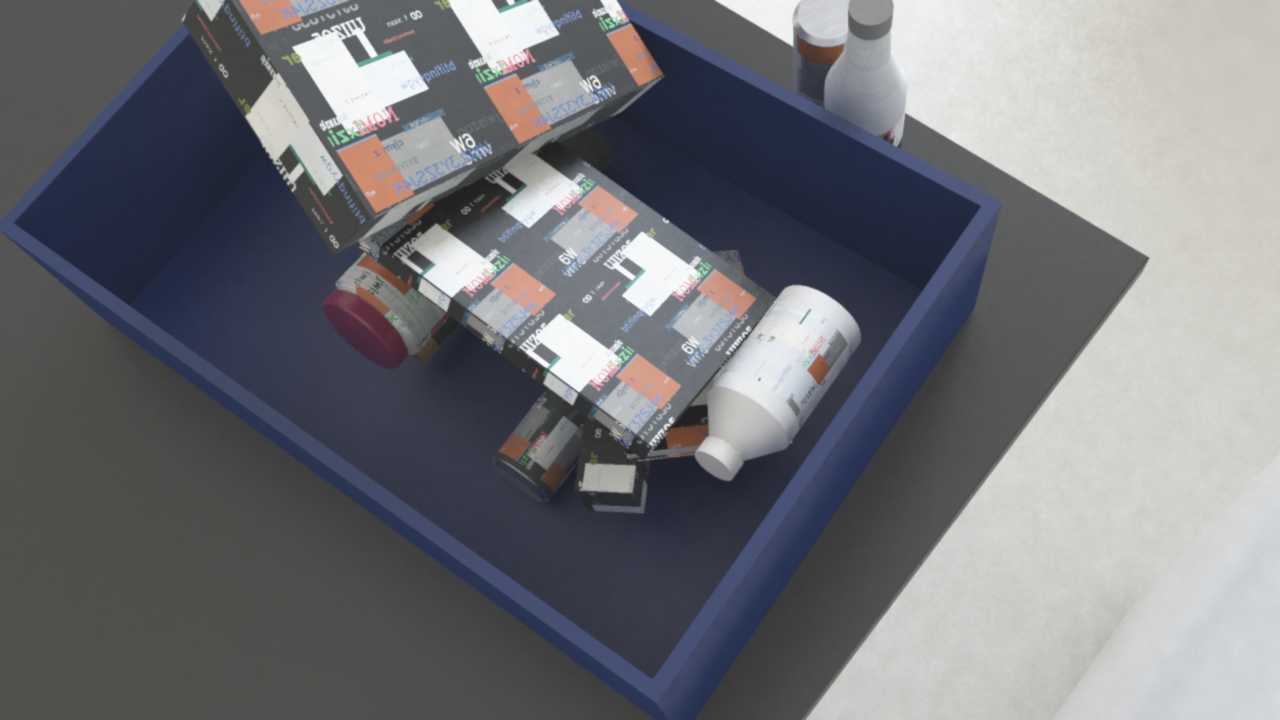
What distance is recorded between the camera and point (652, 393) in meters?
0.866

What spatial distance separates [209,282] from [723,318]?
0.482m

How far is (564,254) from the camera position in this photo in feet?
2.993

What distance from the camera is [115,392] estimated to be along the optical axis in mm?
1124

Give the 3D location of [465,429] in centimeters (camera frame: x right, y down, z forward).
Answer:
(-13.8, 5.5, 107.1)

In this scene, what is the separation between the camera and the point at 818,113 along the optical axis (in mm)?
950

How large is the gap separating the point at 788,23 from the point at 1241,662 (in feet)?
5.228

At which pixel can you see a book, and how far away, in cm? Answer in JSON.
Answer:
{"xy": [579, 289], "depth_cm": 89.8}

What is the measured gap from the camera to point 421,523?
2.850 ft

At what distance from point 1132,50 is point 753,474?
4.189 ft

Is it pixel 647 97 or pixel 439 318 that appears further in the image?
pixel 647 97

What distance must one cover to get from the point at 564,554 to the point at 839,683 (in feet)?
2.573

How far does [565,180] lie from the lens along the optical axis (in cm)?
95.2

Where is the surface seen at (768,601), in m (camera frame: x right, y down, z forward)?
(0.092, 0.172, 0.967)

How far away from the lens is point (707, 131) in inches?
42.30

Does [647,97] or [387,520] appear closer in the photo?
[387,520]

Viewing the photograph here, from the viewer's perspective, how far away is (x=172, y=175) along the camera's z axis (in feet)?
3.645

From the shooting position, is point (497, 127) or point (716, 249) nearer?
point (497, 127)
